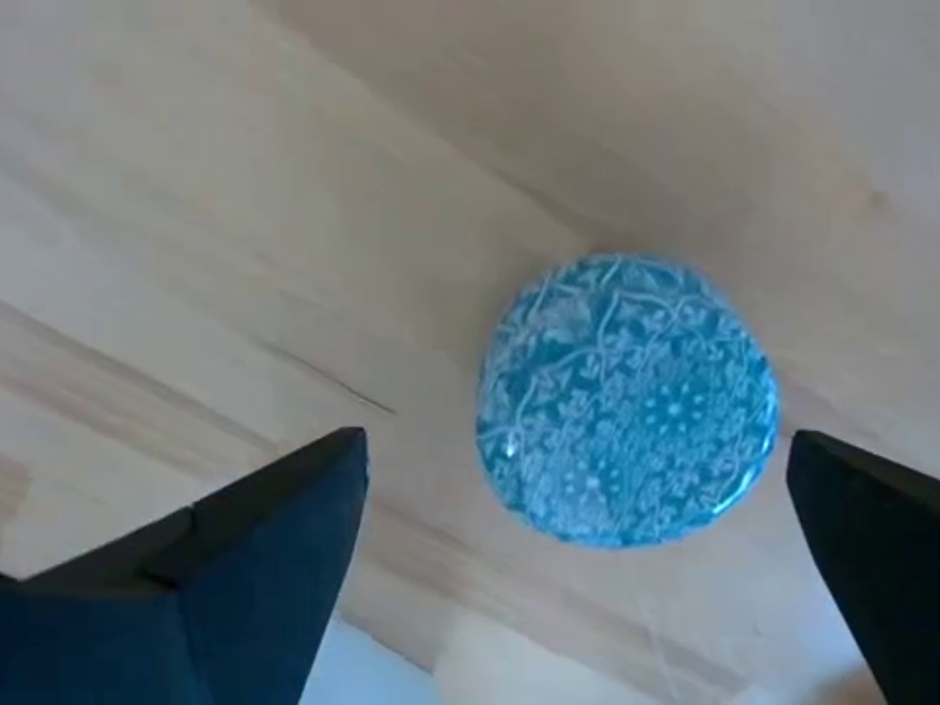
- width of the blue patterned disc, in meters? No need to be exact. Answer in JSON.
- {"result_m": 0.06}
